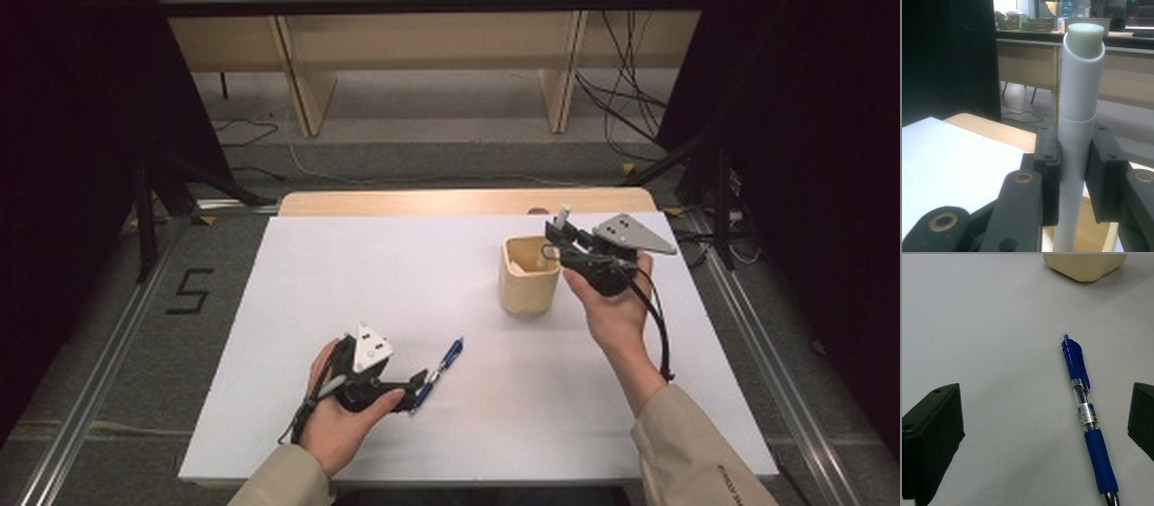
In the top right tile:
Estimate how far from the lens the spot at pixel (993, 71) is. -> approximately 1.42 m
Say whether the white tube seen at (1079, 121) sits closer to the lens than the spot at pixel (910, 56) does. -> yes
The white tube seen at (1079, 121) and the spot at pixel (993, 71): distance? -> approximately 1.40 m
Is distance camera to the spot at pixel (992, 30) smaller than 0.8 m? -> no
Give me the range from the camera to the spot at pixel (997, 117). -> approximately 1.55 m
